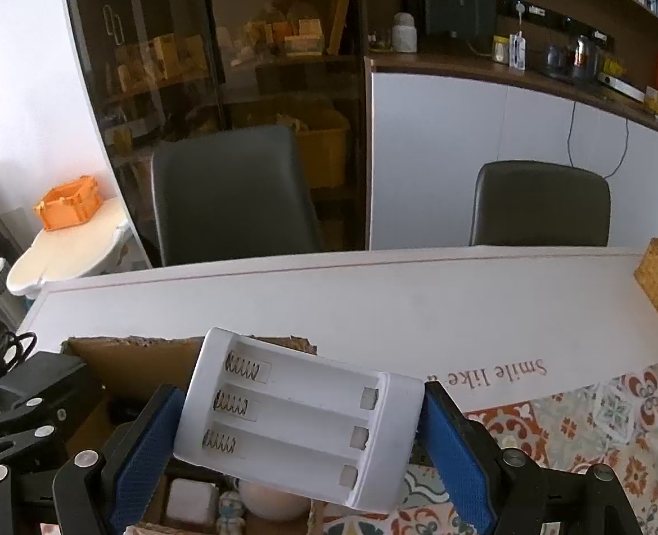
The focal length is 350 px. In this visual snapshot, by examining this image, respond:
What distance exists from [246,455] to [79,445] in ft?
0.891

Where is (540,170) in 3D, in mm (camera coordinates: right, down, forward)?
(401, -189, 552)

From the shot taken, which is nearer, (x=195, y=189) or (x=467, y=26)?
(x=195, y=189)

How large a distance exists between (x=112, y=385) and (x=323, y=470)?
0.301 meters

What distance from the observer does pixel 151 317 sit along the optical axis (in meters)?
0.475

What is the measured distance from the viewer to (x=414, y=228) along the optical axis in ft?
3.506

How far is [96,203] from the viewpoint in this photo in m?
1.292

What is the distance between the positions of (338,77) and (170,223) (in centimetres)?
65.0

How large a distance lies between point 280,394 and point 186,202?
31.28 inches

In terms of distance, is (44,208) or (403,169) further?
(44,208)

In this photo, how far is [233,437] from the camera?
3.76 inches

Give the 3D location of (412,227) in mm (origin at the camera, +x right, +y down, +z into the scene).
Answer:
(263, -127, 1068)

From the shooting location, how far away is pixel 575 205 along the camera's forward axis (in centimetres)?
57.1

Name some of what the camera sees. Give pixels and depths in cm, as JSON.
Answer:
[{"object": "box", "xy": [125, 358], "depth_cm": 26.0}, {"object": "white cube", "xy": [189, 501], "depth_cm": 25.6}, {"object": "pale ball", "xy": [271, 498], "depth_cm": 24.8}, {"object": "white charger", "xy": [300, 425], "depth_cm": 10.0}]

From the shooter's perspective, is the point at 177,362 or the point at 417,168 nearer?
the point at 177,362

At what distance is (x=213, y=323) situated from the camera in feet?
1.527

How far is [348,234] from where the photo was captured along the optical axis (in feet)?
4.278

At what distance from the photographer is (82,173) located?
1.284 meters
